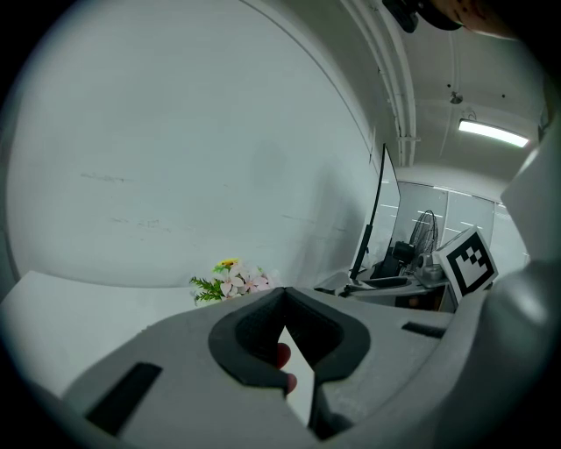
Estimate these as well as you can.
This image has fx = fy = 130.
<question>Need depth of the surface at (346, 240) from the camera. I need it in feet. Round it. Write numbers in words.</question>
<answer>five feet</answer>
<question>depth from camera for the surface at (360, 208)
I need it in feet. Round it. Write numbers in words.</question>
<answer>five feet</answer>
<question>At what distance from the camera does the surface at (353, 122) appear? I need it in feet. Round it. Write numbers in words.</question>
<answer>three feet</answer>
